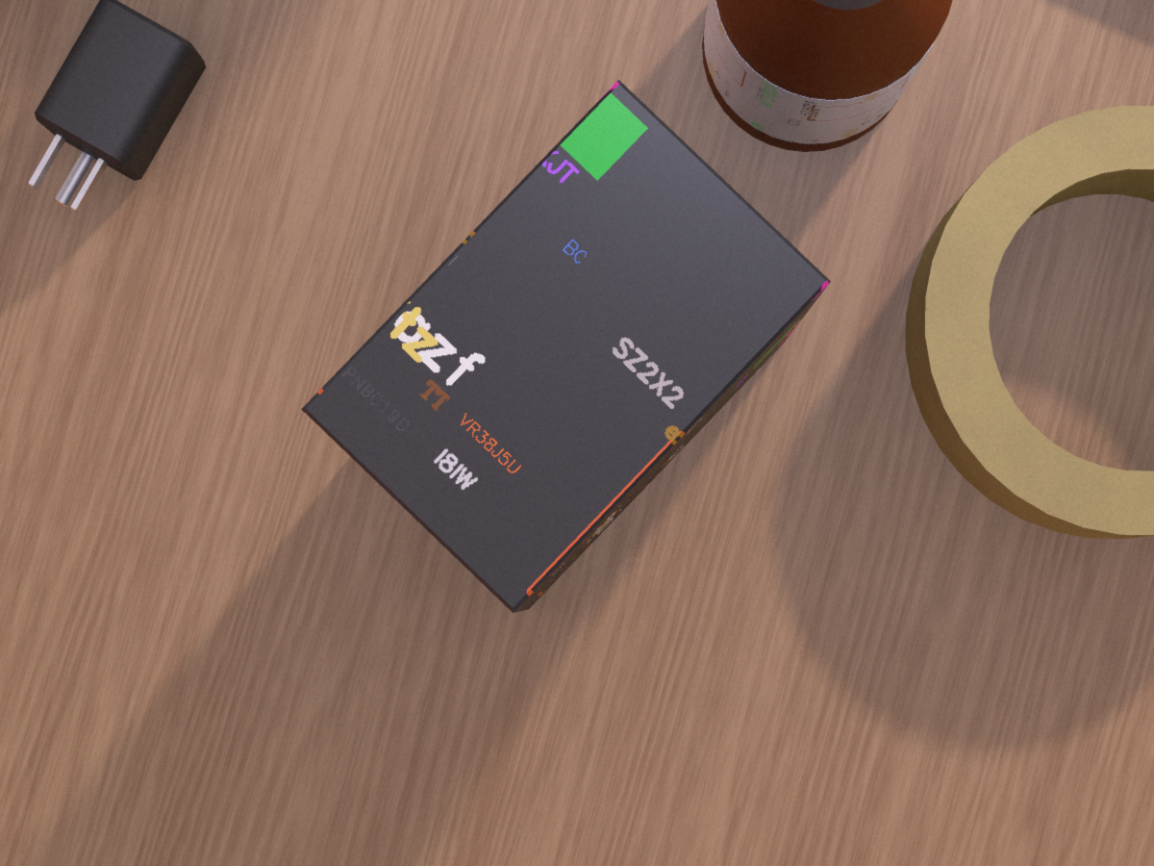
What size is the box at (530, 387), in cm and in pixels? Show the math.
Real size ≈ 9.7 cm
Opposite edges: (410, 513), (727, 184)
Size in the image = √((727 − 410)² + (513 − 184)²) = 457 px
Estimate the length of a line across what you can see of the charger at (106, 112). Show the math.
Real size ≈ 5.6 cm
Opposite edges: (56, 200), (158, 24)
Size in the image = √((158 − 56)² + (200 − 24)²) = 203 px
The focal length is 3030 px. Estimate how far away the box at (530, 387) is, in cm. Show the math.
Depth = focal length × real size ÷ size in the image = 3030 × 9.7 ÷ 457 = 64.3 cm
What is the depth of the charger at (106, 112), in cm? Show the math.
Depth = focal length × real size ÷ size in the image = 3030 × 5.6 ÷ 203 = 83.6 cm
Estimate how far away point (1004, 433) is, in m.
0.76
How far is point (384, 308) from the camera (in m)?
0.81
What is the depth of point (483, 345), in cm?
64.7
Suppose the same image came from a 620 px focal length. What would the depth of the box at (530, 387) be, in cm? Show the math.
Depth = focal length × real size ÷ size in the image = 620 × 9.7 ÷ 457 = 13.2 cm
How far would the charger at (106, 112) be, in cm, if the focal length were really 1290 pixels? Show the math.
Depth = focal length × real size ÷ size in the image = 1290 × 5.6 ÷ 203 = 35.6 cm
